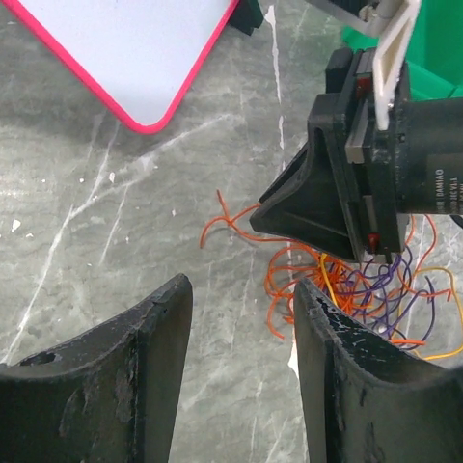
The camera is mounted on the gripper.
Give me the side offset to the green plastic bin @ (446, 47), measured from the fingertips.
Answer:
Right by 19.5 cm.
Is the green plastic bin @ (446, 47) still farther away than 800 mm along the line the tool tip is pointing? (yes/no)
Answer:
No.
